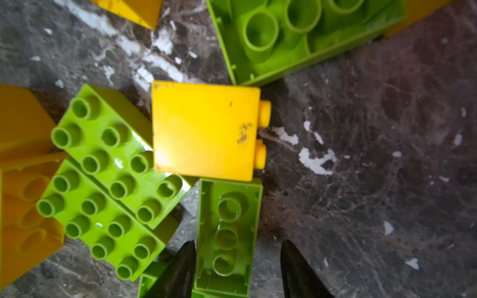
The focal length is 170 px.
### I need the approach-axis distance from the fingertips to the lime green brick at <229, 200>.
0.7 cm.

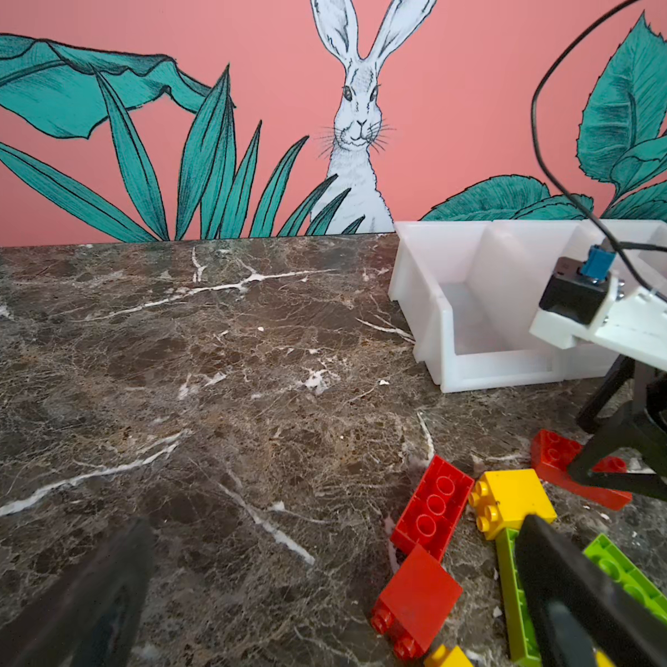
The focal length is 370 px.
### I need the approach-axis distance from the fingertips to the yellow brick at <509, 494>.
11.6 cm.

